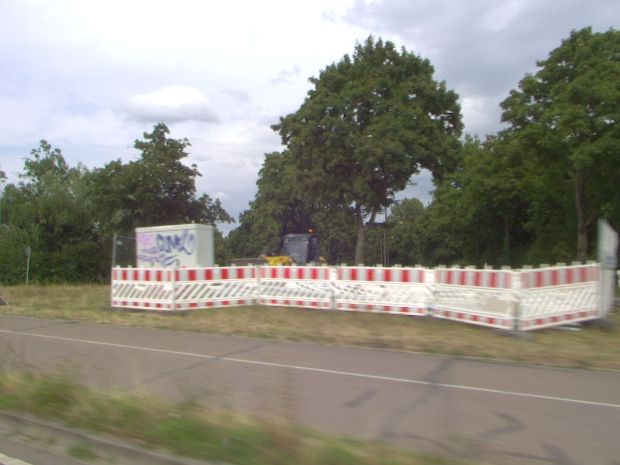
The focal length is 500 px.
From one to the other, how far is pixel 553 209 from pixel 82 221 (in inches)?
1411

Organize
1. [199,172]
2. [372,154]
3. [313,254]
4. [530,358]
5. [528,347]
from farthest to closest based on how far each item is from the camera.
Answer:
[199,172] → [372,154] → [313,254] → [528,347] → [530,358]

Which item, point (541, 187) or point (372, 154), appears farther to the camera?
point (541, 187)

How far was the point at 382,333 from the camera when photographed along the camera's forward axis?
7.97 meters

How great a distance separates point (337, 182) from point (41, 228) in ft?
70.1

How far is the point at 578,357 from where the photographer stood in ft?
21.8

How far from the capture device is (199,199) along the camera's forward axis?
36.7 m

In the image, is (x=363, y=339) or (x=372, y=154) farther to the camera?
(x=372, y=154)

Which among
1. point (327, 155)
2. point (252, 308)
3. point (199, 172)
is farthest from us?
point (199, 172)

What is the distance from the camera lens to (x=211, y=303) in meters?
12.0

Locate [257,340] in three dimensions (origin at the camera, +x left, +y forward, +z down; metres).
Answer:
(0.88, 8.28, 1.73)

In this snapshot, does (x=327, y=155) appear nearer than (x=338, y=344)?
No

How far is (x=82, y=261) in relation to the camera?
3611 centimetres

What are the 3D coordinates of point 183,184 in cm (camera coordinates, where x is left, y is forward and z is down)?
(841, 3332, -301)

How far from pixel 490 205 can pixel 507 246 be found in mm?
5255

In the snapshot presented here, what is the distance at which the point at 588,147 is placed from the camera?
1056 inches

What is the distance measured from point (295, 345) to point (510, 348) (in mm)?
3220

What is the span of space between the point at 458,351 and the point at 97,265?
131 ft

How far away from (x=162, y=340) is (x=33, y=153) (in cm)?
5004

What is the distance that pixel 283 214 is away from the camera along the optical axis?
5282cm

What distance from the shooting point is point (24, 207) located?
35.7 m

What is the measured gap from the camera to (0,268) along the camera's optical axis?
33312 millimetres

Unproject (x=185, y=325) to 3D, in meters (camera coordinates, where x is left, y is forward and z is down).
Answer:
(2.44, 9.72, 1.75)
